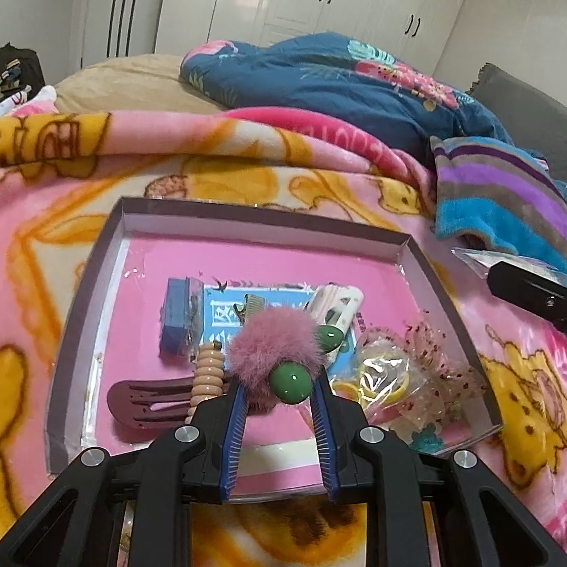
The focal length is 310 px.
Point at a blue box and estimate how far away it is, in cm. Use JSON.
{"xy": [177, 323], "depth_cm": 17.9}
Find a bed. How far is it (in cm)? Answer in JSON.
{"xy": [116, 81], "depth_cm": 65.6}
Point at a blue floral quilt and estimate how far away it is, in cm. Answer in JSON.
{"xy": [329, 81], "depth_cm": 46.3}
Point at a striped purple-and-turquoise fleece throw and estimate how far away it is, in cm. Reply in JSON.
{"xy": [501, 192], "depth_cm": 29.2}
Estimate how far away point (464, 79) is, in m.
1.81
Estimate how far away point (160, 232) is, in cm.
26.8
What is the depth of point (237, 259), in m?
0.28
